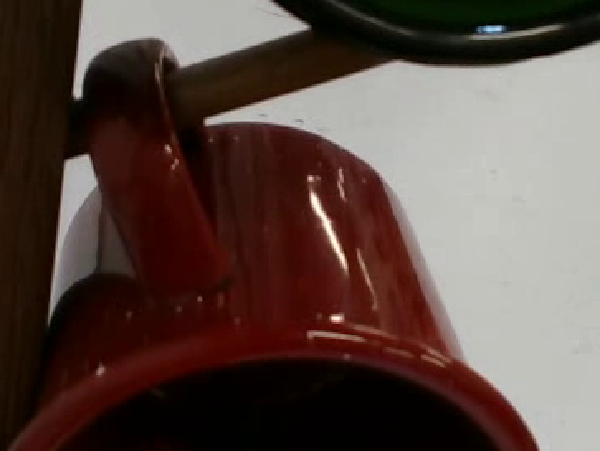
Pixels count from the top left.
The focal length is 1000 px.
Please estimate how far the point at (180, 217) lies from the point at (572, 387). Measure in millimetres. 246 millimeters
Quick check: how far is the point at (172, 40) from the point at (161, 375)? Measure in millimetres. 394 millimeters
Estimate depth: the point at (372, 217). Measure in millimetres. 200 millimeters
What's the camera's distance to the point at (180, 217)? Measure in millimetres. 162 millimeters
